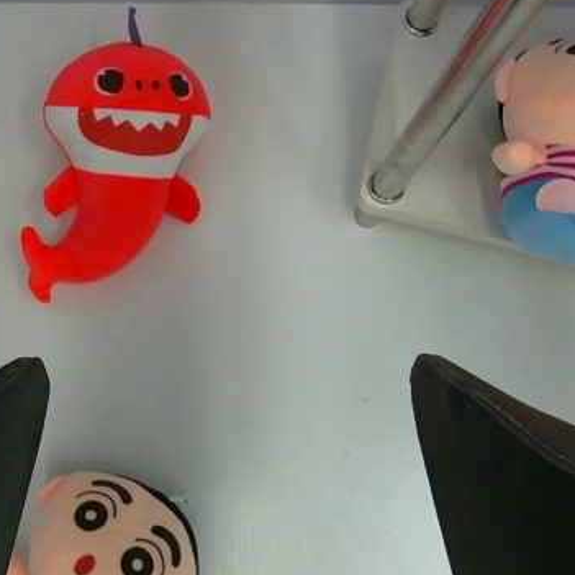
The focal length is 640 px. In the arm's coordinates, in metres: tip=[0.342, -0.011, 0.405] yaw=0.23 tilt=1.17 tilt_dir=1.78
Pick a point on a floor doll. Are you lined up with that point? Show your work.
Floor doll: at (108, 554)
Where the gripper would land if lowered straight down: (212, 453)
Error right in the image ≈ -0.066 m
Error up in the image ≈ -0.069 m
Image right, in the arm's axes = (cos(yaw), sin(yaw)) = (cos(0.23), sin(0.23)) = (0.974, 0.228)
Image up, in the arm's axes = (-sin(yaw), cos(yaw)) = (-0.228, 0.974)
Move = error right × image right + error up × image up = -0.066 × (0.974, 0.228) + (-0.069) × (-0.228, 0.974) = (-0.049, -0.082) m
Target = tip + move = (0.342, -0.011) + (-0.049, -0.082) = (0.293, -0.093) m
Distance to move = √((-0.049)² + (-0.082)²) = 0.096 m
Lined up (within 0.02 m)? 0.096 ≥ 0.02, so no
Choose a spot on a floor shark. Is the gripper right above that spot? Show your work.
Floor shark: at (120, 143)
Where the gripper would land if lowered straight down: (212, 453)
Error right in the image ≈ -0.074 m
Error up in the image ≈ 0.228 m
Image right, in the arm's axes = (cos(yaw), sin(yaw)) = (cos(0.23), sin(0.23)) = (0.974, 0.228)
Image up, in the arm's axes = (-sin(yaw), cos(yaw)) = (-0.228, 0.974)
Move = error right × image right + error up × image up = -0.074 × (0.974, 0.228) + 0.228 × (-0.228, 0.974) = (-0.124, 0.205) m
Target = tip + move = (0.342, -0.011) + (-0.124, 0.205) = (0.218, 0.194) m
Distance to move = √((-0.124)² + 0.205²) = 0.240 m
Lined up (within 0.02 m)? 0.240 ≥ 0.02, so no
